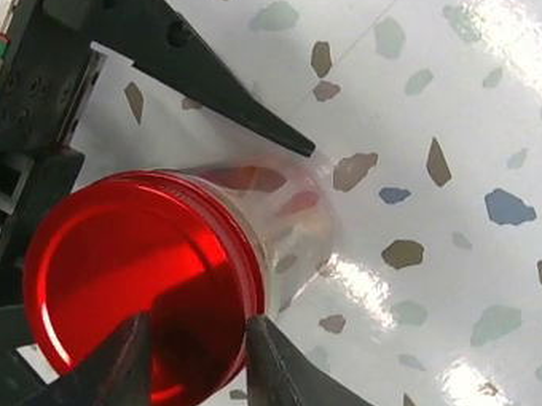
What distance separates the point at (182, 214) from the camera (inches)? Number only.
5.9

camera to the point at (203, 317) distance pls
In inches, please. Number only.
6.0

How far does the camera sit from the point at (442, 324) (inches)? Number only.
10.2

